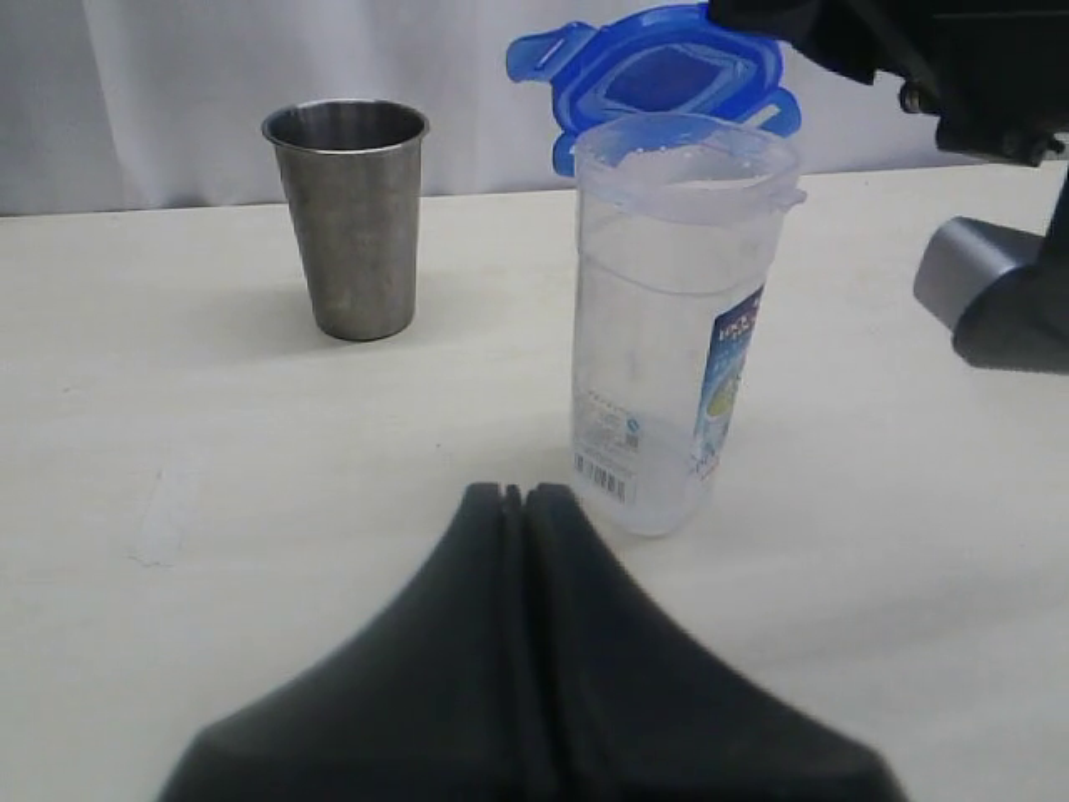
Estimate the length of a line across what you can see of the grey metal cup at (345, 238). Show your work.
Real size: about 14.0 cm
Endpoints: (345, 101), (345, 338)
Size in the image = 338 - 101 = 237 px
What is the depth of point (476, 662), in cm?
6.9
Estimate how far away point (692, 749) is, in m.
0.06
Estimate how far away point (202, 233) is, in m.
0.61
